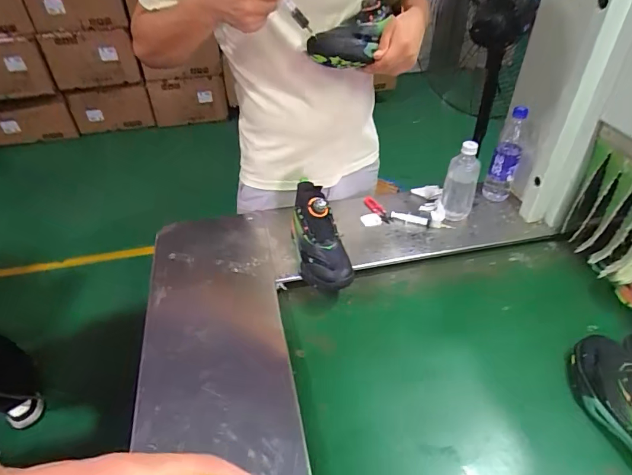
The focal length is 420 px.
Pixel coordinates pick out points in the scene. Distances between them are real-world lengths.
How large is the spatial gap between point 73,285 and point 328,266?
165.1 cm

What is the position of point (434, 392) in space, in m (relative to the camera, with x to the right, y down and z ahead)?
(0.190, 0.249, 0.651)

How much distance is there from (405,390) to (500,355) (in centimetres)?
16.7

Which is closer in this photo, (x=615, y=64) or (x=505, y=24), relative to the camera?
(x=615, y=64)

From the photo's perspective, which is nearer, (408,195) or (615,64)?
(615,64)

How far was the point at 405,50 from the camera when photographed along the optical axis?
0.70 metres

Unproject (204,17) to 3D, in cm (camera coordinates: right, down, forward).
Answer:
(-20.3, -40.3, 79.2)

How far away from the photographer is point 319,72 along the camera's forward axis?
0.80 meters

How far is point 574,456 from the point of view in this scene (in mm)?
572

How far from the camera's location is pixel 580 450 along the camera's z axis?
0.58m

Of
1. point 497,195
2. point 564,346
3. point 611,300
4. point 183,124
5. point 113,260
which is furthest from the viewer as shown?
point 183,124

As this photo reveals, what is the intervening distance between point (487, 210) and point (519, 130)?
0.18 m

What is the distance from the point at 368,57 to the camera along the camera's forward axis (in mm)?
741

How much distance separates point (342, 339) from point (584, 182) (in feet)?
1.91

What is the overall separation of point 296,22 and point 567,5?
1.679 ft

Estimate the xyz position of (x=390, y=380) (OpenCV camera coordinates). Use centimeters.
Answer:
(12.5, 23.8, 67.8)

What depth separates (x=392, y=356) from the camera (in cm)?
70.1

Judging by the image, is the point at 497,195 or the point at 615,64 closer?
the point at 615,64

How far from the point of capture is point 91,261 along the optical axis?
1932 millimetres

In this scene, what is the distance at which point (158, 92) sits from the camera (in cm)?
264.8

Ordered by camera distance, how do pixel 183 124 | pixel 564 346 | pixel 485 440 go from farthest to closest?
pixel 183 124, pixel 564 346, pixel 485 440

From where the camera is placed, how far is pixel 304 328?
0.77 meters

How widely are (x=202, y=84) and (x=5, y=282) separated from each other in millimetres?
1435
